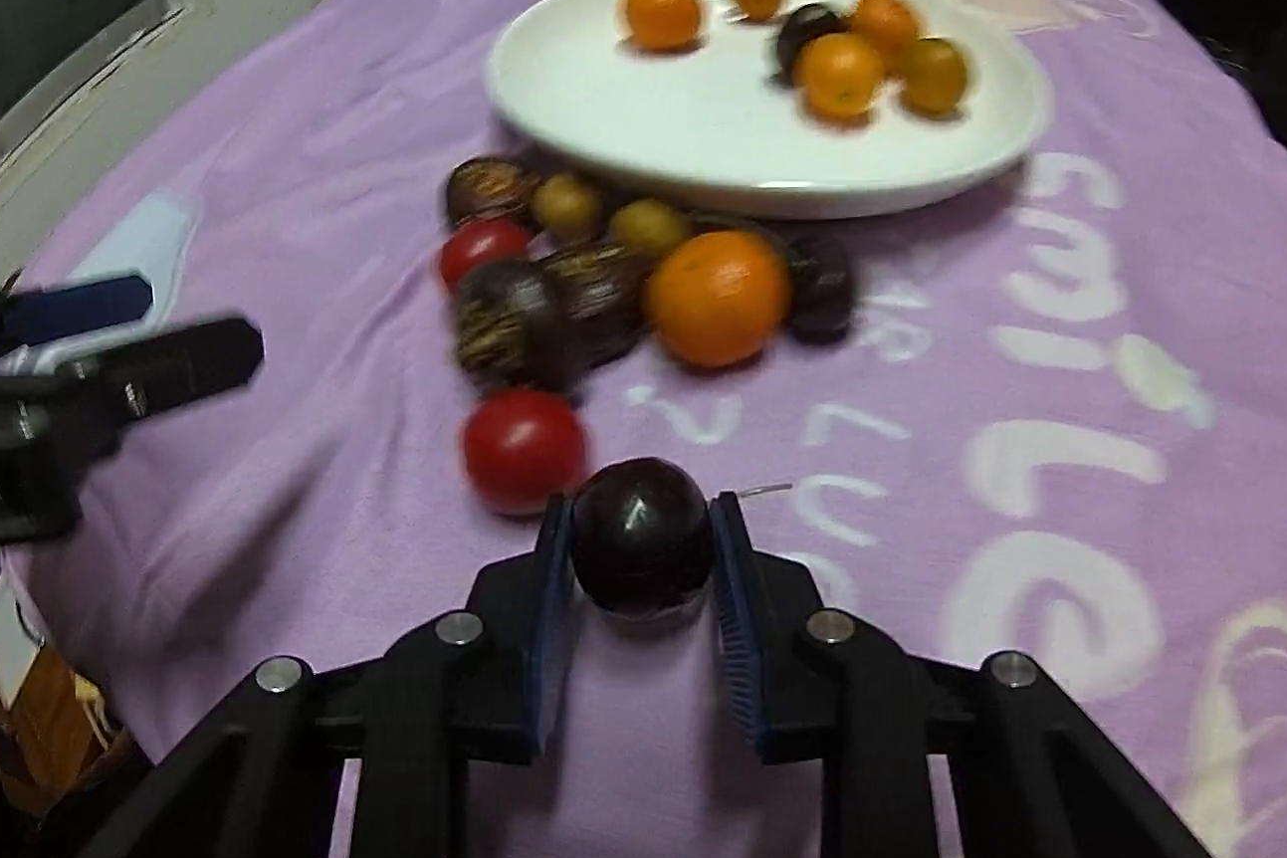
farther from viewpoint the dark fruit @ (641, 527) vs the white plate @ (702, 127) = white plate
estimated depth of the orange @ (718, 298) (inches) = 6
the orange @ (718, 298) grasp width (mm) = 40
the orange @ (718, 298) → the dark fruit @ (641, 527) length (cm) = 7
